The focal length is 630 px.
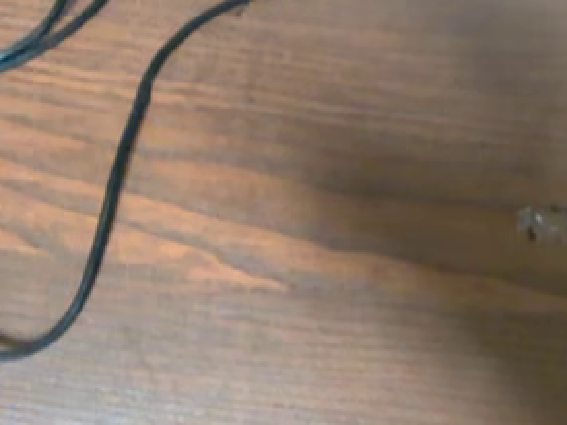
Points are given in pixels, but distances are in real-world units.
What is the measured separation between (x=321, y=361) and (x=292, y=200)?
69 millimetres

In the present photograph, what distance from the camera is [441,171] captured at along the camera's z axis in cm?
28.4

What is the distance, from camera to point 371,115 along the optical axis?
0.953 ft

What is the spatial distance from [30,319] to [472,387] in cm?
18.5

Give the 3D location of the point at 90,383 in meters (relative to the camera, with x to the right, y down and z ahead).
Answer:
(-0.078, 0.069, 0.258)

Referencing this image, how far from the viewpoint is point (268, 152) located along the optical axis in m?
0.285

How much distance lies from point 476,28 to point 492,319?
0.457 feet

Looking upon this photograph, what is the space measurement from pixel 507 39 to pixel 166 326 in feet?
0.684

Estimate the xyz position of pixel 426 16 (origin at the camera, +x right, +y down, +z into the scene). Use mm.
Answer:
(70, -96, 304)

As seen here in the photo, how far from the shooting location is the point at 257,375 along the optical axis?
261mm

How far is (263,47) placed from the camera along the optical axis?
0.298 m

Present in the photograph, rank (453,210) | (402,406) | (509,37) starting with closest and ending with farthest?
1. (402,406)
2. (453,210)
3. (509,37)

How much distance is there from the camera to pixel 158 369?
0.854 ft

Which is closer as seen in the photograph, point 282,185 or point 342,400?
point 342,400

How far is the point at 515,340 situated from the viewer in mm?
266

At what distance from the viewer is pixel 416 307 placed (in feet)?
0.882

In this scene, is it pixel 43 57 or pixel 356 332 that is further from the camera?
pixel 43 57

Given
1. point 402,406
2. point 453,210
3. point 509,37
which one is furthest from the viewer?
point 509,37

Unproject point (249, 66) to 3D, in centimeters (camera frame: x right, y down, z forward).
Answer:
(-1.6, -6.9, 29.6)

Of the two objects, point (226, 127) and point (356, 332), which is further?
point (226, 127)

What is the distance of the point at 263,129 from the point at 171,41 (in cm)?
6.2

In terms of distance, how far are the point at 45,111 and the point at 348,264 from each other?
0.508ft

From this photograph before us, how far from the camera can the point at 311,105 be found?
0.291m
